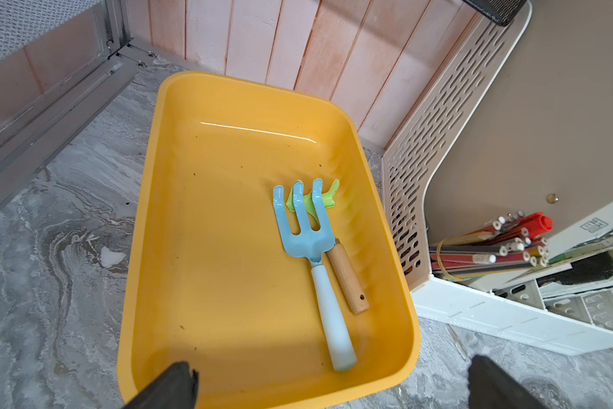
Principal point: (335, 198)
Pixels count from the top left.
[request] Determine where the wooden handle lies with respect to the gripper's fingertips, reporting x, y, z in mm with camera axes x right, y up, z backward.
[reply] (23, -30, -235)
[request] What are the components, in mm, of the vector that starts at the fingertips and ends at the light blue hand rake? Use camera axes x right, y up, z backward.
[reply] (-27, 8, -248)
